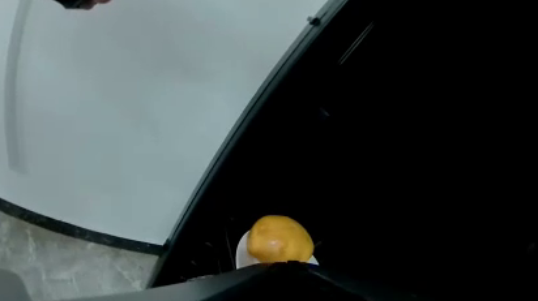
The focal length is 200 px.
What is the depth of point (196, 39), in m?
0.338
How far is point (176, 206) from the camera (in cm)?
59.1
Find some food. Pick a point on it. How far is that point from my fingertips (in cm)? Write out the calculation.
Where the fingertips would meet: pixel (276, 263), depth ≈ 10.7 cm
Food: pixel (276, 237), depth ≈ 23.2 cm
Ahead = object depth - fingertip depth = 23.2 - 10.7 = 12.5 cm
Right of the fingertips ≈ -0.9 cm
Down from the fingertips ≈ 2.9 cm
Total distance = √(ahead² + right² + down²) = √(12.5² + (-0.9)² + 2.9²) = 12.9 cm
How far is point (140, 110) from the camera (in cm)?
38.0
